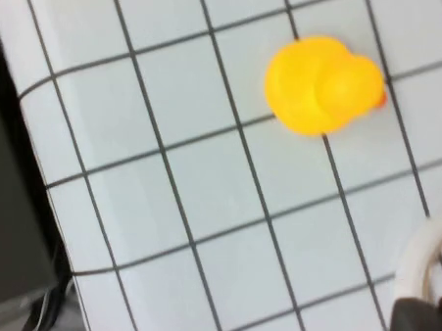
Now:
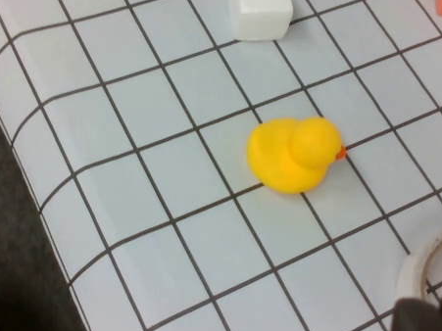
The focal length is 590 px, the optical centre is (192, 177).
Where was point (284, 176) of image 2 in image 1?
[303, 119]
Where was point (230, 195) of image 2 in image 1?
[236, 124]
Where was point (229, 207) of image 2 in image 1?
[232, 139]
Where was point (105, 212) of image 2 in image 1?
[86, 129]
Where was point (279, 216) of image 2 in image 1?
[289, 157]
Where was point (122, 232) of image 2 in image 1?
[102, 156]
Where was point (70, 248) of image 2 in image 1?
[48, 155]
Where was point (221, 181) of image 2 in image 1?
[229, 105]
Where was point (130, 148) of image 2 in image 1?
[126, 50]
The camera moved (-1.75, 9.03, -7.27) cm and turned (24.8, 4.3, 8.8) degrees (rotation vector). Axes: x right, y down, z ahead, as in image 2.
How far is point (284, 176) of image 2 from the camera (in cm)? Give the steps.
In image 1: (303, 119)
Lens distortion: small
With the camera's turn undone = (303, 119) rotated by (-24.8, -4.3, -8.8) degrees = (271, 366)
Parallax in y = 366 - 176 = 190 px
Pixels from centre = 366 - 177 = 189 px
Depth = (focal length × move down - pixels from centre × move ahead) / parallax = (590 × 9.03 - 189 × (-7.27)) / 190 = (5327.7 - (-1374.03)) / 190 = 6701.73 / 190 = 35.3 cm
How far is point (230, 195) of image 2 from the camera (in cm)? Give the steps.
In image 1: (236, 124)
Lens distortion: small
With the camera's turn undone = (236, 124) rotated by (-24.8, -4.3, -8.8) degrees = (204, 384)
Parallax in y = 384 - 195 = 189 px
Pixels from centre = 384 - 177 = 207 px
Depth = (focal length × move down - pixels from centre × move ahead) / parallax = (590 × 9.03 - 207 × (-7.27)) / 189 = (5327.7 - (-1504.89)) / 189 = 6832.59 / 189 = 36.2 cm
